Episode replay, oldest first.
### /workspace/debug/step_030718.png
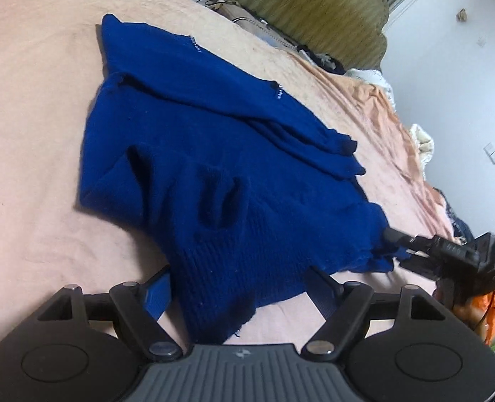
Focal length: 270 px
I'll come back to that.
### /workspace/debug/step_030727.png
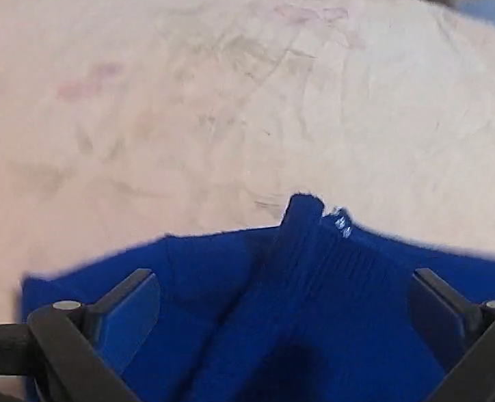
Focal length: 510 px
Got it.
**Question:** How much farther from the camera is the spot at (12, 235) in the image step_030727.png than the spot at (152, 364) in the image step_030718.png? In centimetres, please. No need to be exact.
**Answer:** 17 cm

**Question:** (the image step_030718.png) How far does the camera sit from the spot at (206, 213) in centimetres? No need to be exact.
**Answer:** 18 cm

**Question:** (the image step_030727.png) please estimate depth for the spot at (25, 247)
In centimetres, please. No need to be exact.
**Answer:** 22 cm

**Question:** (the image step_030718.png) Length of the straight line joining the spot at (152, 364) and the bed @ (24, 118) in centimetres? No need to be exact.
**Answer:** 18 cm

